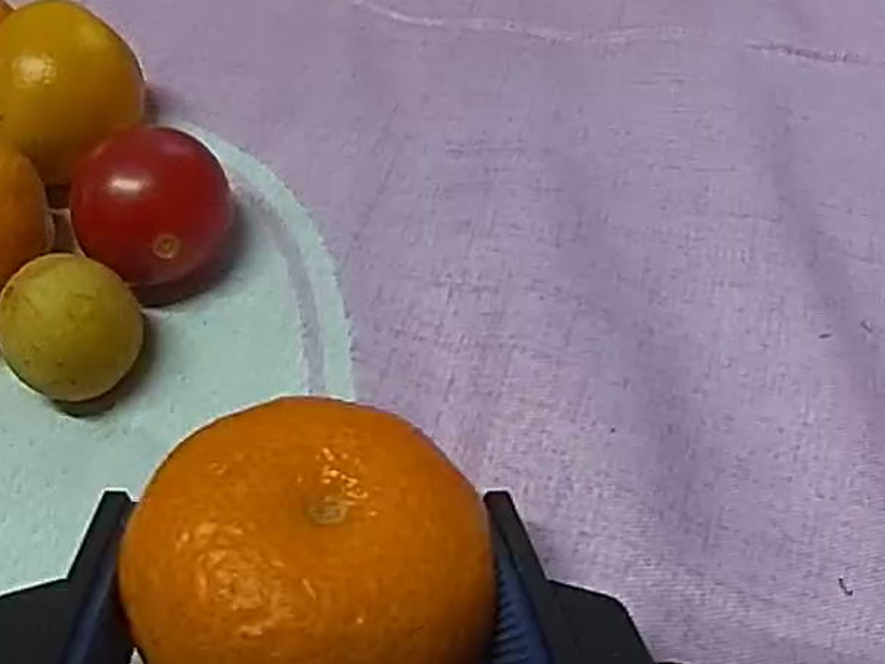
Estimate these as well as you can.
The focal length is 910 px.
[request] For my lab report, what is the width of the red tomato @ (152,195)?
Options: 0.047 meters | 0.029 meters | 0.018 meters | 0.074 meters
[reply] 0.029 meters
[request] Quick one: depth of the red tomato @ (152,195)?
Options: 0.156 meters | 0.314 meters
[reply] 0.156 meters
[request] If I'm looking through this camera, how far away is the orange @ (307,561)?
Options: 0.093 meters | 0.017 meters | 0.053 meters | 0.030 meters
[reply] 0.093 meters
